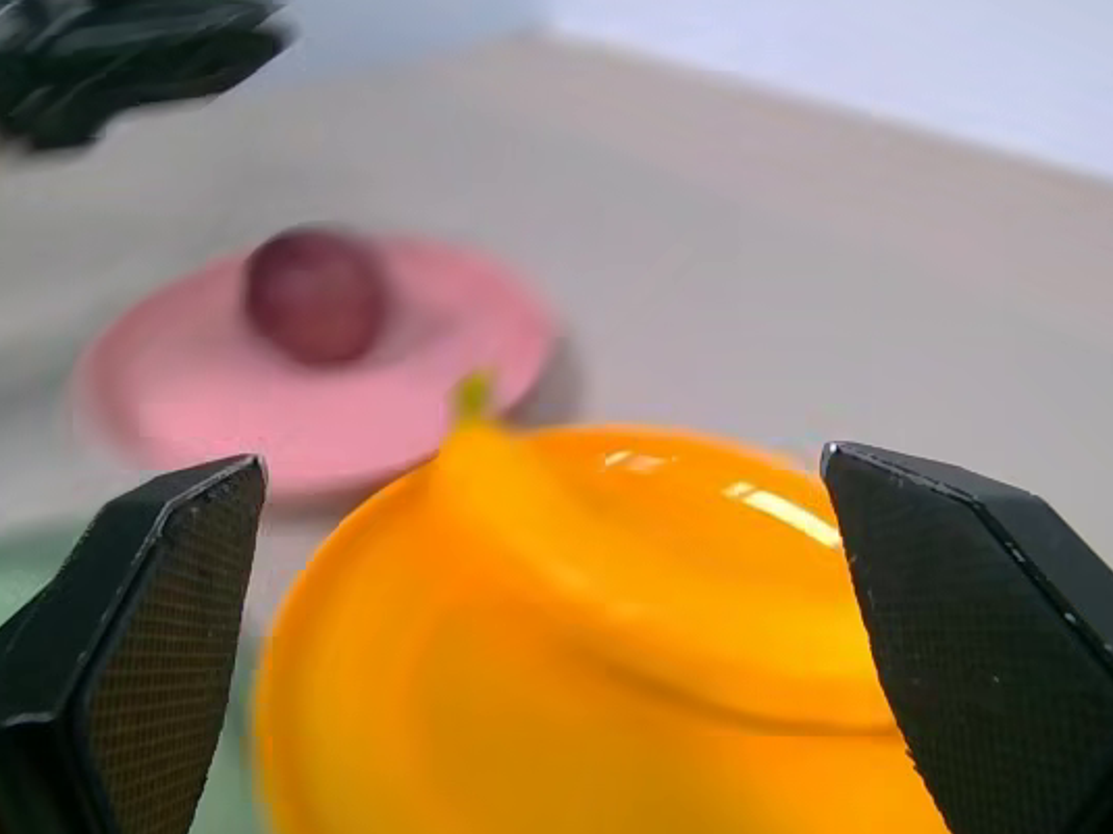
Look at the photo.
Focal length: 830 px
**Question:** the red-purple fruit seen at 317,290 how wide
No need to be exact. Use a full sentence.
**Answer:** The estimated width of the red-purple fruit seen at 317,290 is 6 cm.

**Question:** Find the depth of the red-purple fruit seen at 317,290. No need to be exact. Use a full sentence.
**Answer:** The distance between the camera and the red-purple fruit seen at 317,290 comes out to 35 cm.

